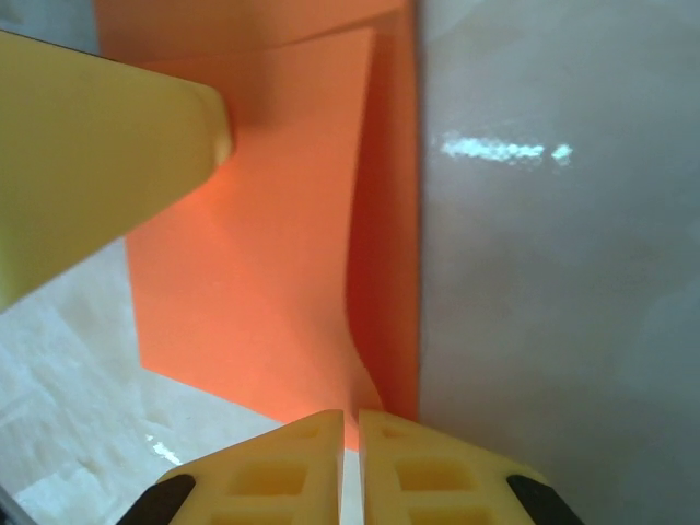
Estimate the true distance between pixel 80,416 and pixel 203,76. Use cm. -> 16.7cm
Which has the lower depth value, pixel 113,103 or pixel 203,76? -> pixel 113,103
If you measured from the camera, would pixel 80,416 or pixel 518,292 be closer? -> pixel 518,292
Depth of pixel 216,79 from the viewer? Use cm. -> 9.3cm
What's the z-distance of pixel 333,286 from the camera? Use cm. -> 9.1cm
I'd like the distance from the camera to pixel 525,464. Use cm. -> 8.0cm
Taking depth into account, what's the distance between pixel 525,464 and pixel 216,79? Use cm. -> 10.1cm
